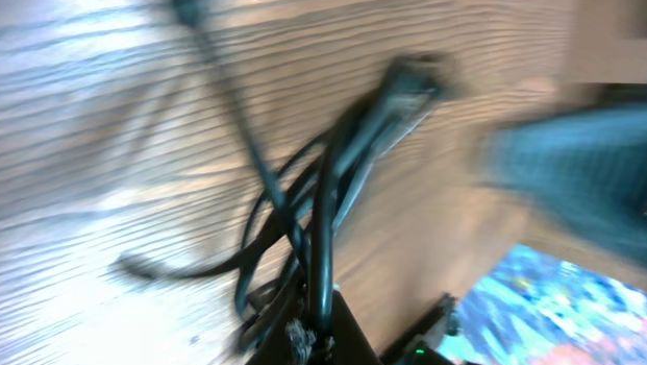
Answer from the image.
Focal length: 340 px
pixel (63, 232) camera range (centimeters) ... 20
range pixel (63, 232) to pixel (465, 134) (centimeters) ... 49
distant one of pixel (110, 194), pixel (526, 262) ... pixel (526, 262)
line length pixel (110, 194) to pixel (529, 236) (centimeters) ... 100
